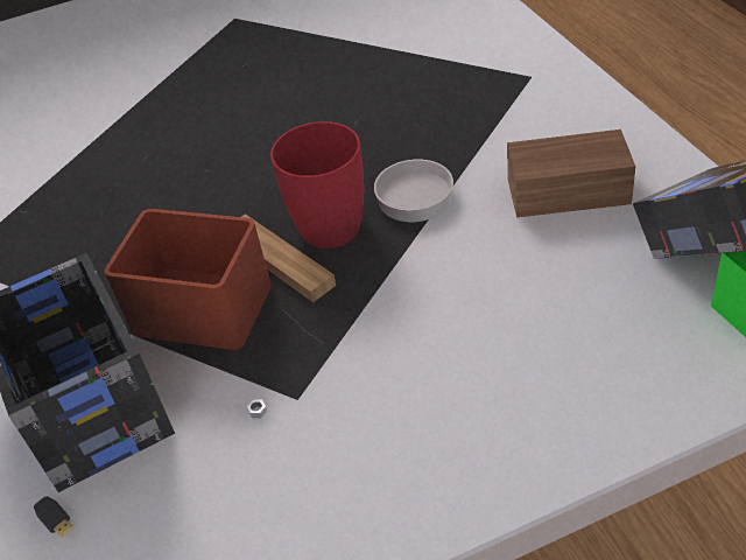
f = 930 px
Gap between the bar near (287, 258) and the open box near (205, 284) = 0.006 meters
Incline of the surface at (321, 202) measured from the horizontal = 87 deg
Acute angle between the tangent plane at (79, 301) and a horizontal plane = 90 deg
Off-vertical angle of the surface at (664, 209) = 0 deg
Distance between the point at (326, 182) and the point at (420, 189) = 0.101 meters
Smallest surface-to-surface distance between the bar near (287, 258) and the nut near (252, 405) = 0.083 meters
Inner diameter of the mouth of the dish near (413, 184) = 0.053 meters
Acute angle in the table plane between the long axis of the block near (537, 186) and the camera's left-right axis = 3 deg
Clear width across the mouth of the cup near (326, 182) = 0.055 meters
